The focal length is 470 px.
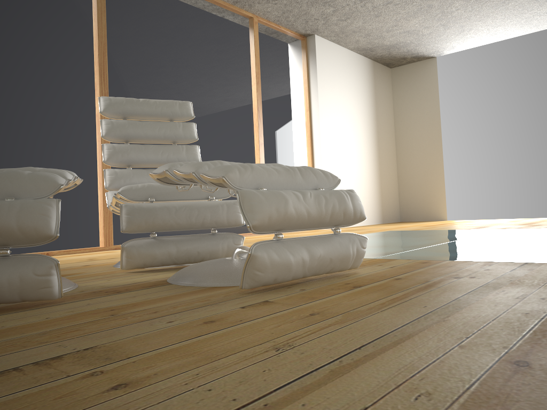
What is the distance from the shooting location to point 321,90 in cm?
597

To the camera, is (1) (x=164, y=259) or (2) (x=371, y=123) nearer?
(1) (x=164, y=259)

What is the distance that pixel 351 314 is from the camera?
1.03m

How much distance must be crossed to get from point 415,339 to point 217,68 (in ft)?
14.2

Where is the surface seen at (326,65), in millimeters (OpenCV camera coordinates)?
(685, -1610, 6102)

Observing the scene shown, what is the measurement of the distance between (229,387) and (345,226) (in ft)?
3.64

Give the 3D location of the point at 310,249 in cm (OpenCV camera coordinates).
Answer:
(12, 18, 149)

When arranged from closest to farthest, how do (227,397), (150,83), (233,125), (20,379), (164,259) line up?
(227,397), (20,379), (164,259), (150,83), (233,125)

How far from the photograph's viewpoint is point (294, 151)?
5.69 m

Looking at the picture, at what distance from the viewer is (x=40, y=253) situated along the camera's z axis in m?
3.32

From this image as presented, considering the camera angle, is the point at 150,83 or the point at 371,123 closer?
the point at 150,83

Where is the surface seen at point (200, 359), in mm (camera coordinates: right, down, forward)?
(-116, 269, 755)

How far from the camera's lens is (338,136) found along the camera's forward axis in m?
6.21

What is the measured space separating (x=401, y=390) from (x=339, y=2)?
5046mm

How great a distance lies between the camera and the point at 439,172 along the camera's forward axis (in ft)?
23.1

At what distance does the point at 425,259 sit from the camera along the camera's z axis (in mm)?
2028

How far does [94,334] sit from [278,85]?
485 centimetres

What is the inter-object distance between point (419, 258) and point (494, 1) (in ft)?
14.3

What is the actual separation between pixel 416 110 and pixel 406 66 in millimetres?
733

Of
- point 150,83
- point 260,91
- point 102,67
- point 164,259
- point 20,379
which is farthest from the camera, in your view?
point 260,91

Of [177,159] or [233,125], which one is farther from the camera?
[233,125]

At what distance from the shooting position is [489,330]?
0.84m

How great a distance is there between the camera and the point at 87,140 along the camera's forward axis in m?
3.67
